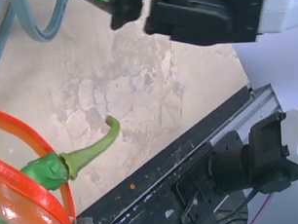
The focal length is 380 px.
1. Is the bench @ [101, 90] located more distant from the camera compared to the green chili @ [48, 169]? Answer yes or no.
yes
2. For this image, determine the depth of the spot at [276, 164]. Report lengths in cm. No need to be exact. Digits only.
48
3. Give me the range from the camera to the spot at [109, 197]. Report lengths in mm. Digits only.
442
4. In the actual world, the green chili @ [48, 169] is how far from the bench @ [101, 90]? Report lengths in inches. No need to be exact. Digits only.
12
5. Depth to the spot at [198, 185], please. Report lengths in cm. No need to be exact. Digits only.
55
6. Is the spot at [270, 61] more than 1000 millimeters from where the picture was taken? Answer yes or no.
no
